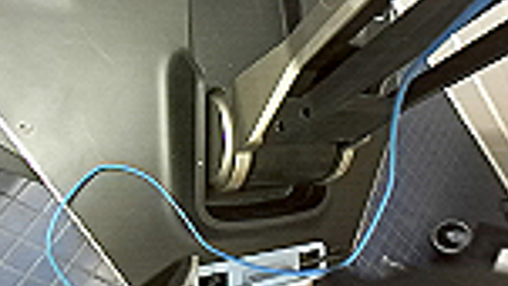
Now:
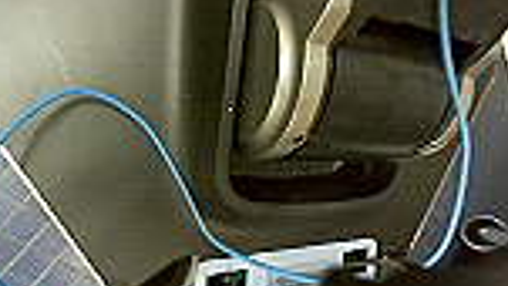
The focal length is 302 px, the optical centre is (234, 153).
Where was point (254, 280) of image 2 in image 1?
[233, 279]
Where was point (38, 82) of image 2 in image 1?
[83, 160]
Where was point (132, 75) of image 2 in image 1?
[139, 148]
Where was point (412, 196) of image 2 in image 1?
[347, 206]
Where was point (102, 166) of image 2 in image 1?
[124, 207]
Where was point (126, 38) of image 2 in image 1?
[133, 126]
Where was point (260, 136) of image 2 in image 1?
[221, 177]
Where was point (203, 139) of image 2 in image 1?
[187, 183]
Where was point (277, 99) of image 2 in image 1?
[227, 155]
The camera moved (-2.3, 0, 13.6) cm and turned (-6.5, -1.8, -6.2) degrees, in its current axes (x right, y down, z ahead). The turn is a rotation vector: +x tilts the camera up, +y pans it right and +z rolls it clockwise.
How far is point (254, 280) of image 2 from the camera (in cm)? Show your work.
Same point in image 1: (233, 279)
Lens distortion: small
Without the rotation = (233, 279) rotated by (6.5, 1.8, 6.2) degrees = (231, 240)
Shift in y = 240 - 280 = -40 px
Pixels from centre = 240 - 153 = 87 px
Depth = (focal length × move down - pixels from centre × move ahead) / shift = (302 × 0 - 87 × 13.6) / (-40) = (0 - 1183.2) / (-40) = -1183.2 / (-40) = 29.6 cm
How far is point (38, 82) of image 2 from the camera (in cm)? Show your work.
Same point in image 1: (83, 160)
Lens distortion: small
Without the rotation = (83, 160) rotated by (6.5, 1.8, 6.2) degrees = (96, 110)
Shift in x = 96 - 38 = 58 px
Pixels from centre = 96 - 234 = -138 px
Depth = (focal length × move right - pixels from centre × move ahead) / shift = (302 × (-2.3) - (-138) × 13.6) / 58 = (-694.6 - (-1876.8)) / 58 = 1182.2 / 58 = 20.4 cm
